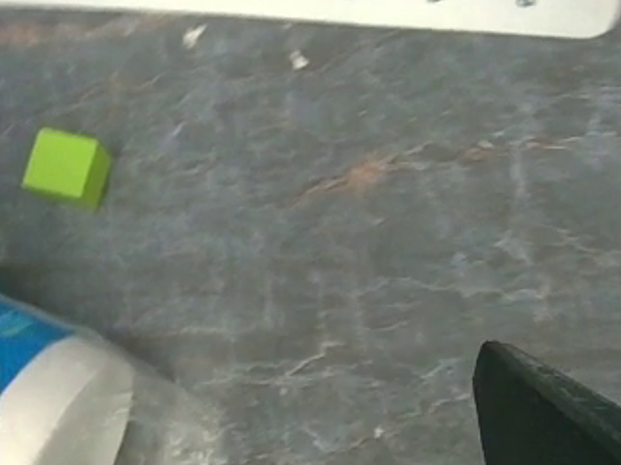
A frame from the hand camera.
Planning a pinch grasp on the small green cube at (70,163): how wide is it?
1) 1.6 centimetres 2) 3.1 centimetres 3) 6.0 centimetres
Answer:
2
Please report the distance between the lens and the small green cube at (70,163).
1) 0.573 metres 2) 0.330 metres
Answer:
2
